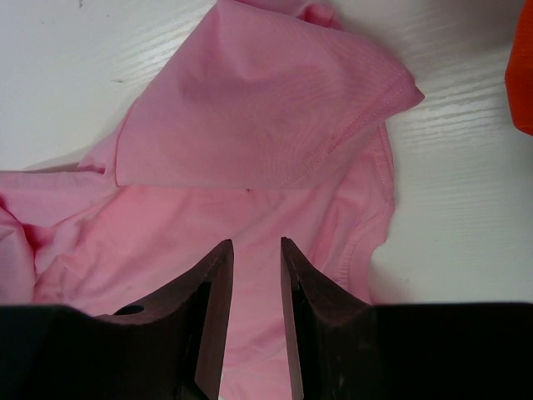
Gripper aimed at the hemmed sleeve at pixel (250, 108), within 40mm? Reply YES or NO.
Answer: YES.
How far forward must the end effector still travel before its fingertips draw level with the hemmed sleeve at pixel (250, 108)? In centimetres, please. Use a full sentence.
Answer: Looking down the gripper's axis, the fingertips are behind the hemmed sleeve at pixel (250, 108) by 7.7cm.
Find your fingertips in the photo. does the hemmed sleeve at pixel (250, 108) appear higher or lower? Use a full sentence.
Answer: The hemmed sleeve at pixel (250, 108) is higher in the photo.
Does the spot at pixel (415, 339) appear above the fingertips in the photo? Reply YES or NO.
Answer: NO.
